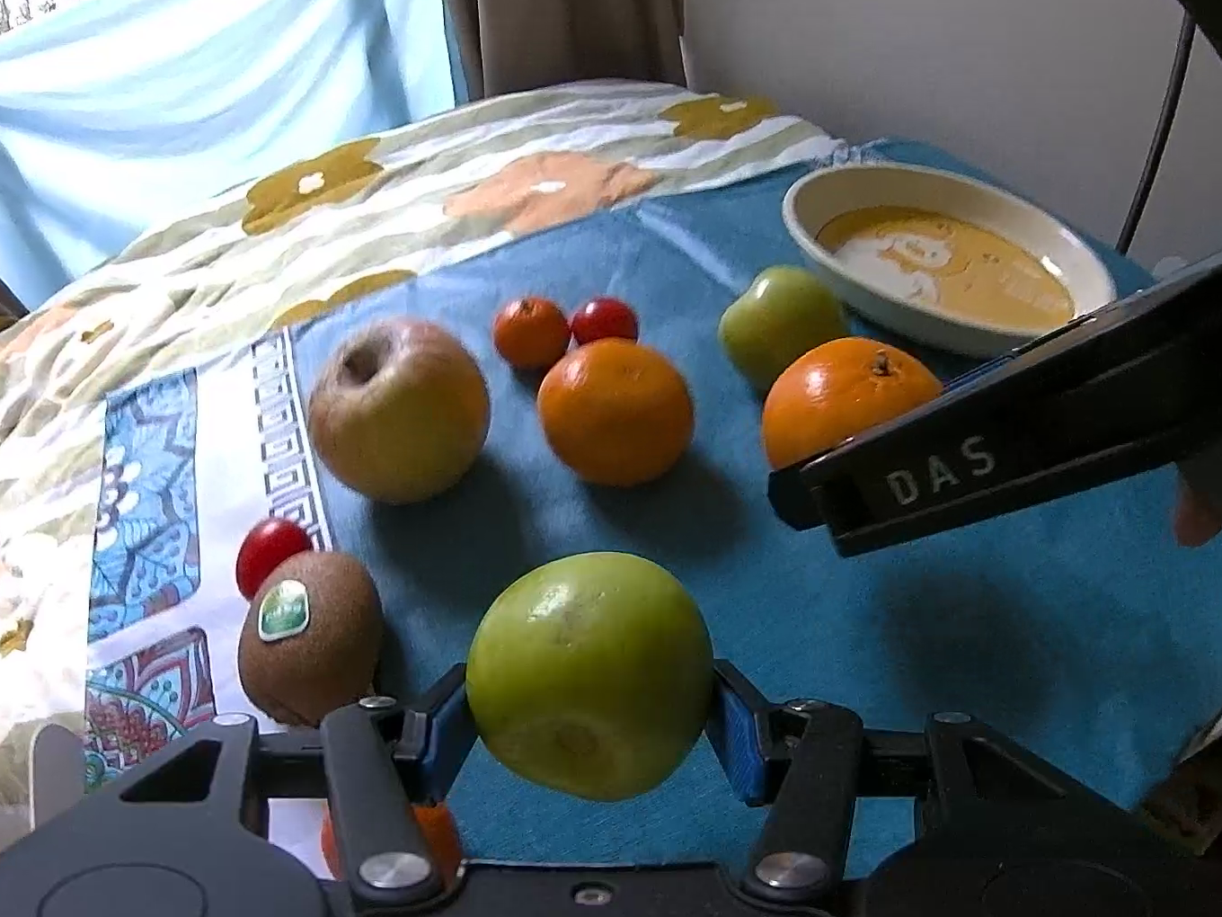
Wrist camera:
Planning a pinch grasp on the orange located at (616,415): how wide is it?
5.3 centimetres
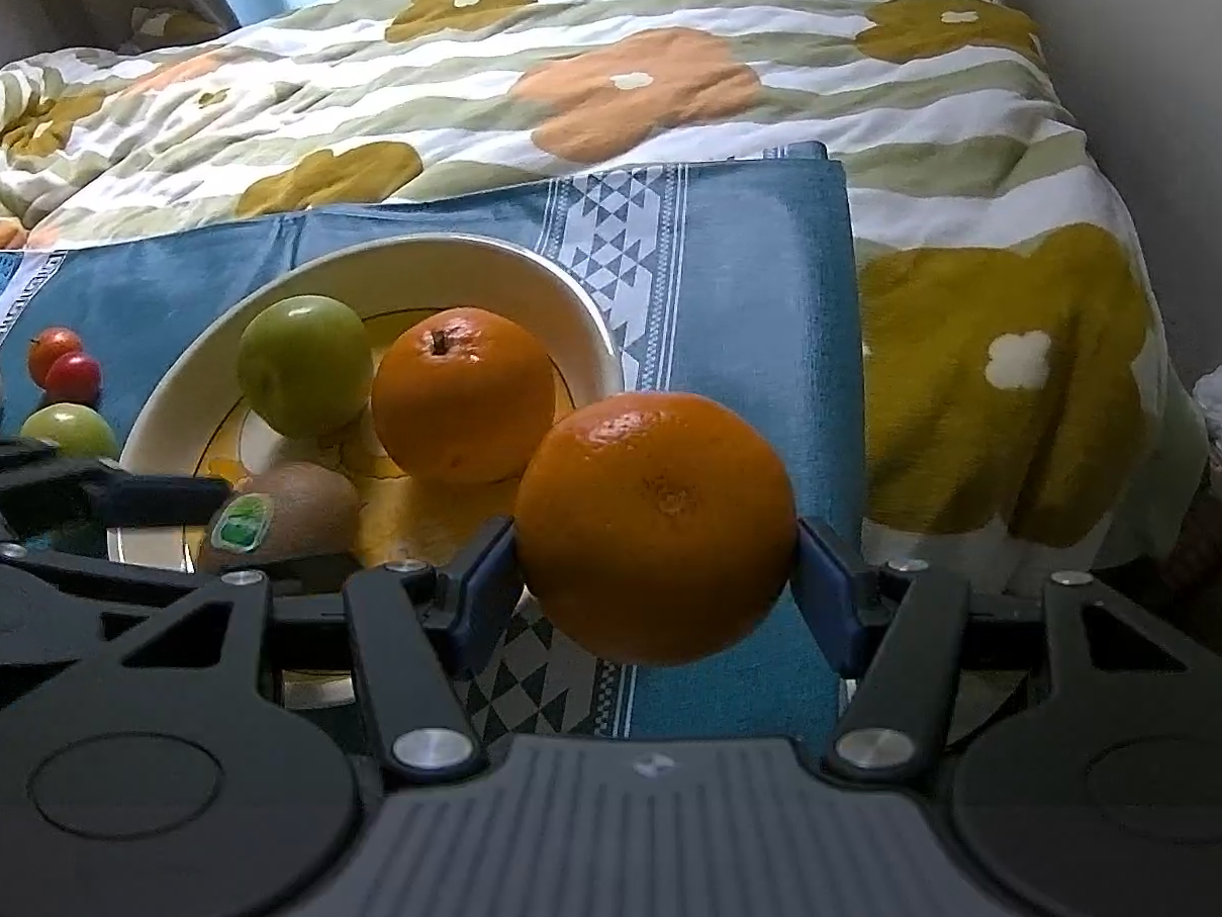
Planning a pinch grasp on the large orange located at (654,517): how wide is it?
4.8 centimetres
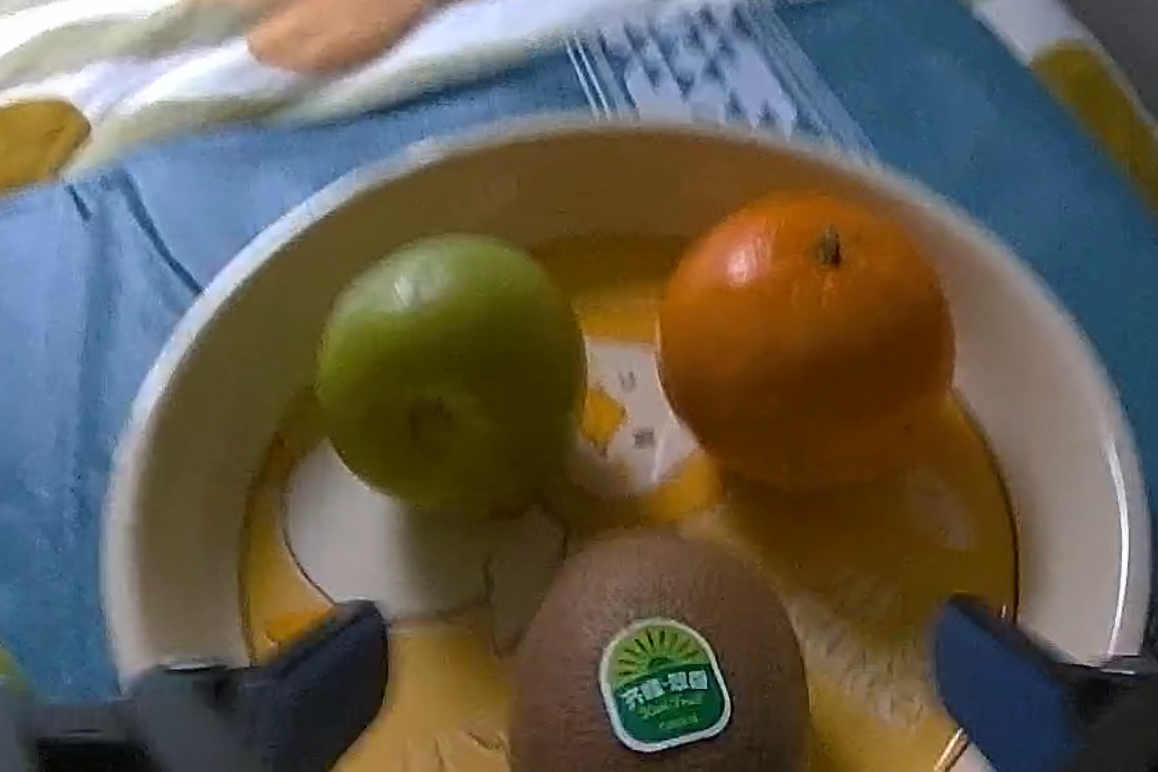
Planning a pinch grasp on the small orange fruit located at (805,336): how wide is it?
5.7 centimetres
